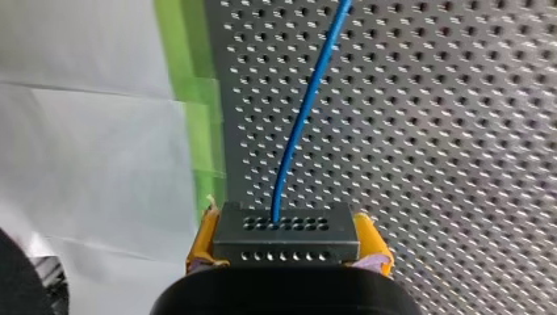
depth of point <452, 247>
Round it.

It's about 0.43 meters away.

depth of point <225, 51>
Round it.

It's about 0.39 meters away.

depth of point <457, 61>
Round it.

It's about 0.34 meters away.

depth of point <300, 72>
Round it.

It's about 0.38 meters away.

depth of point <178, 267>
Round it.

It's about 0.55 meters away.

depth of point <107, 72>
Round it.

It's about 0.43 meters away.

